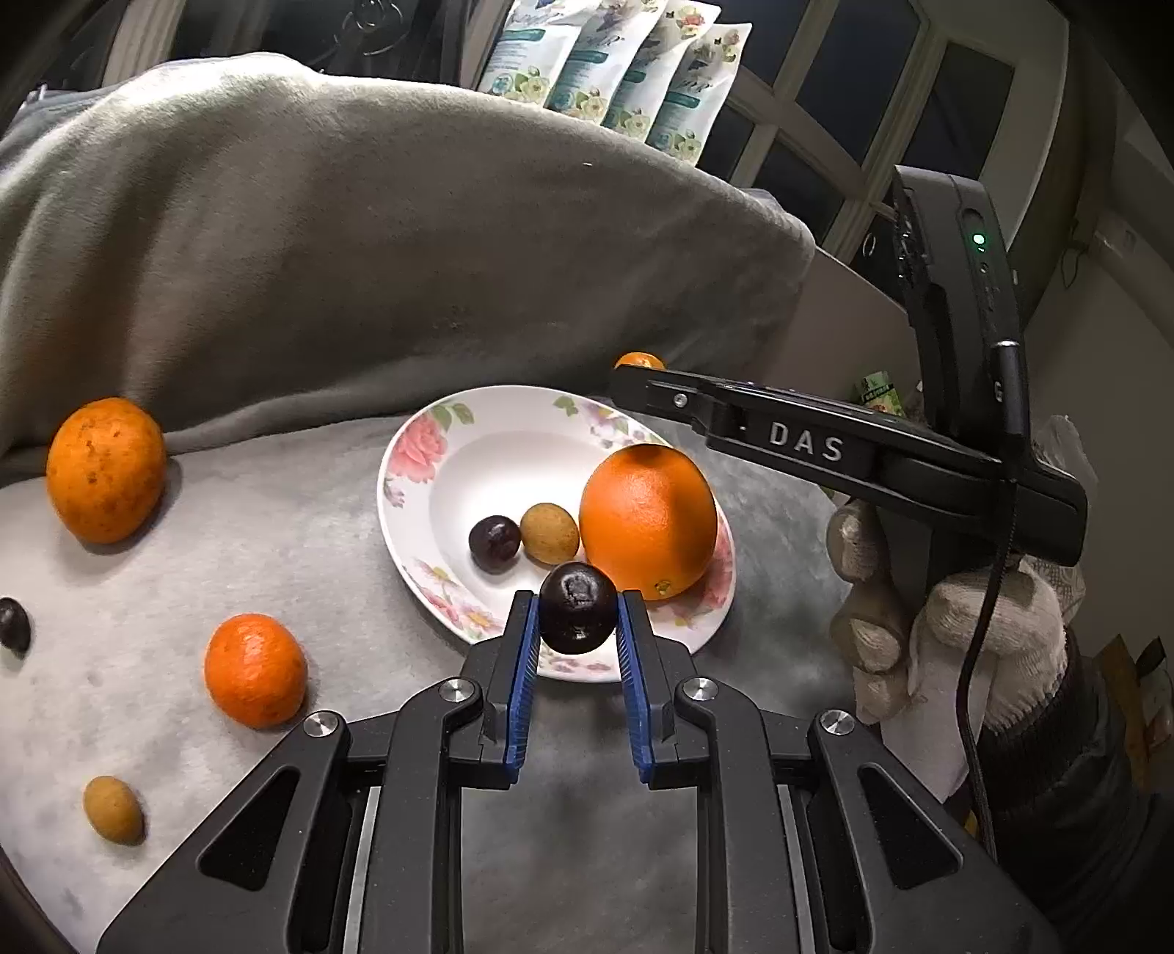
Does a leftward nudge carry the mandarin at [254, 668] toward the centre or away from the centre of the image? Return JSON.
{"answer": "away from the centre"}
From this camera angle, which side of the mandarin at [254, 668] should you search to find the dark round fruit at [577, 609]: right or left? Return JSON.
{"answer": "right"}
Does reaching the dark round fruit at [577, 609] with the camera take a longer move than reaching the tan longan? Return JSON.
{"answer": "no"}
